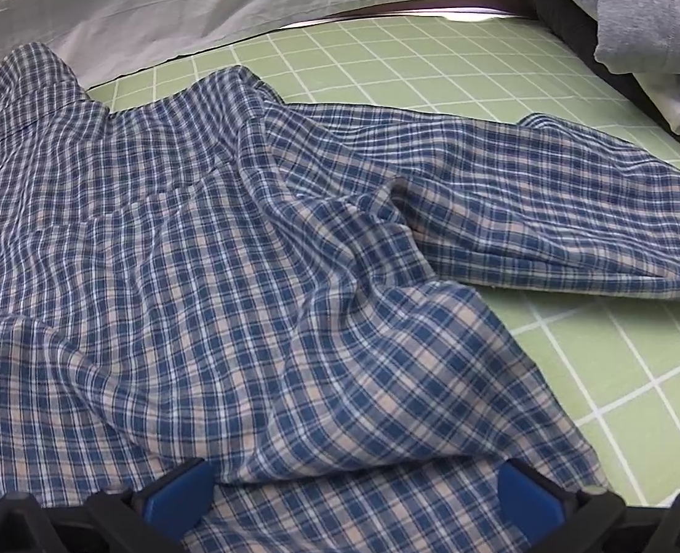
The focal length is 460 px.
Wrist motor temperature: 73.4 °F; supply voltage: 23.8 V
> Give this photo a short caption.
Rumpled plaid shirt before a gripper
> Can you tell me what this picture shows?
A blue and white plaid shirt lies wrinkled on a light green surface with a white grid, with two blue-padded gripper fingers at the bottom edge.
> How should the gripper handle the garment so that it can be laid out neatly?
Pinch the fabric gently at an edge and pull slowly to smooth out the folds.
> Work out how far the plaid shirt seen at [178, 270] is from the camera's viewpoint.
8.0 inches.
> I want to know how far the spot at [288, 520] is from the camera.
5.4 inches.
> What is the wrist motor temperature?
73.4 °F
